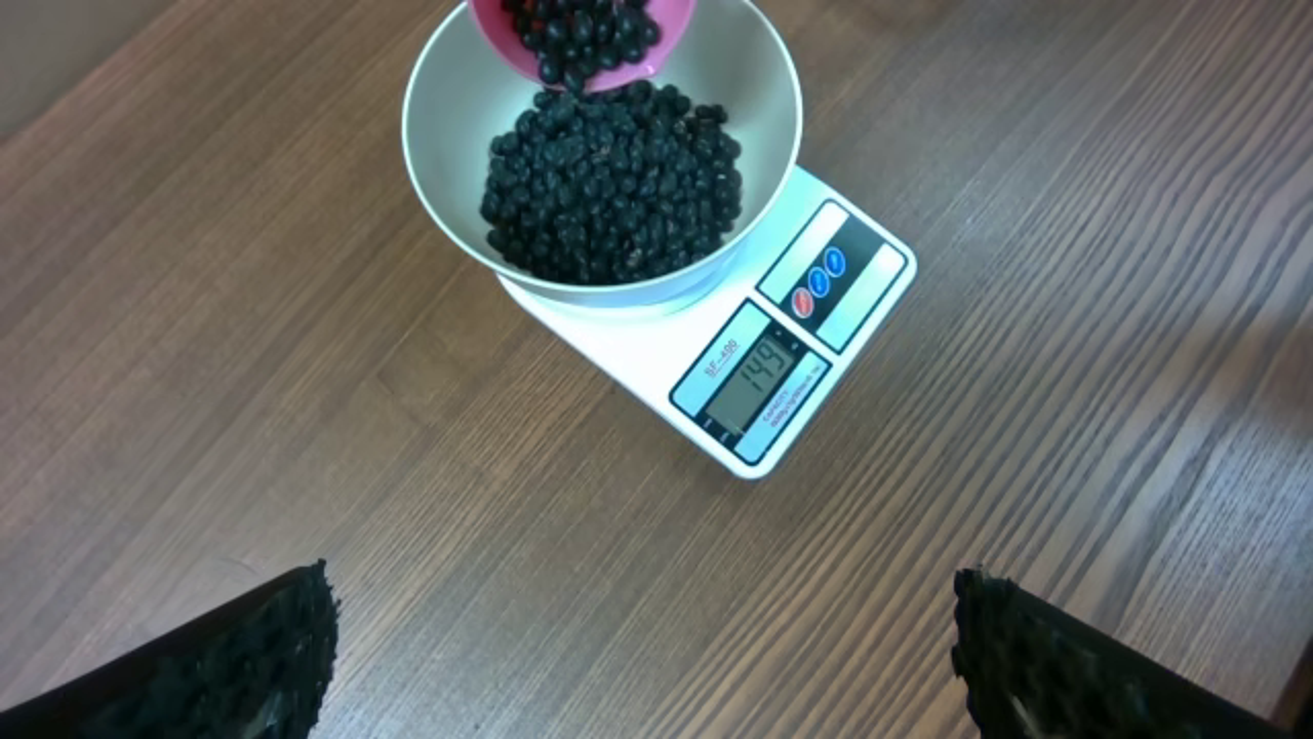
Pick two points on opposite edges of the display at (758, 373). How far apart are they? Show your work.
True size ≈ 4.9 cm
Edge pixels: (722, 423), (779, 345)
Size in the image = √((779 − 722)² + (423 − 345)²) = 97 px
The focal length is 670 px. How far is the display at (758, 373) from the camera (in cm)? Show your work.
Distance = focal length × true size ÷ size in the image = 670 × 4.9 ÷ 97 = 33.8 cm
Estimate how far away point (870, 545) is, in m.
0.330
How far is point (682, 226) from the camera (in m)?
0.317
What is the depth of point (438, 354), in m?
0.358
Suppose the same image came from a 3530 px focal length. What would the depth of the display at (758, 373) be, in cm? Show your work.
Distance = focal length × true size ÷ size in the image = 3530 × 4.9 ÷ 97 = 178.3 cm
